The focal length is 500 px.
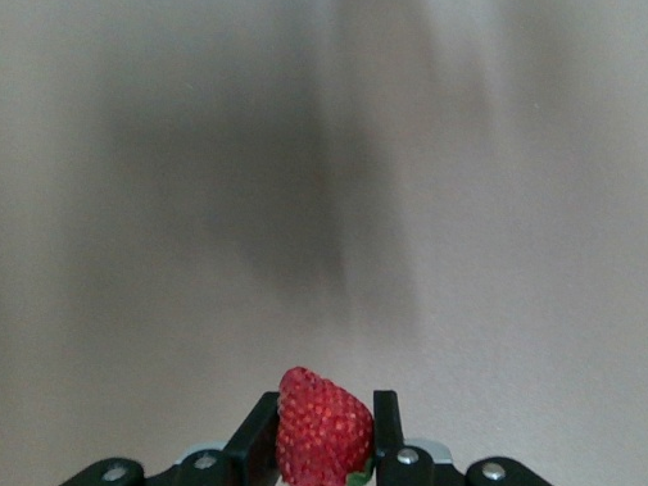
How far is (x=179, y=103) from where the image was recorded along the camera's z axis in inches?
10.18

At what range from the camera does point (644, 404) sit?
0.727 feet

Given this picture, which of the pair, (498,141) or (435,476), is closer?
(435,476)

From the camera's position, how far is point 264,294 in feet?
0.795

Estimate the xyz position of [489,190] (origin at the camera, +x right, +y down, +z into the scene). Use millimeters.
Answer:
(82, -26, 240)

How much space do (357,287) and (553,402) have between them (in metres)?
0.106

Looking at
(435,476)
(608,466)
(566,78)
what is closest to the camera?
(435,476)

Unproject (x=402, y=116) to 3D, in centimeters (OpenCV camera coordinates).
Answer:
(4.0, -6.4, 24.8)

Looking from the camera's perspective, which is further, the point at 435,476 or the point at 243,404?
the point at 243,404

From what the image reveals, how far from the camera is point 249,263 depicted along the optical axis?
0.245 meters

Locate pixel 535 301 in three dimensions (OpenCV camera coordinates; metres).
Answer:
(0.101, 0.028, 0.231)

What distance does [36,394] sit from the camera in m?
0.245

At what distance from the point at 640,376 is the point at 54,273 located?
0.940 feet

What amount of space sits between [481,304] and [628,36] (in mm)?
160

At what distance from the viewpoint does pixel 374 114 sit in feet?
0.818

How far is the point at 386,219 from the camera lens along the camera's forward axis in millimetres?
242

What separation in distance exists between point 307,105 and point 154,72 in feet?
0.269

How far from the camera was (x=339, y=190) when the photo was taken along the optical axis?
24.6cm

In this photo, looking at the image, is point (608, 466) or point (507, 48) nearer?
point (608, 466)

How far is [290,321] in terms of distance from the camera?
240mm

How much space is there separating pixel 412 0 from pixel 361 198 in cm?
11.0

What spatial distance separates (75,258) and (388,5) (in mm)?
204

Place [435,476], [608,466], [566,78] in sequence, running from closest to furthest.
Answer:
[435,476] → [608,466] → [566,78]
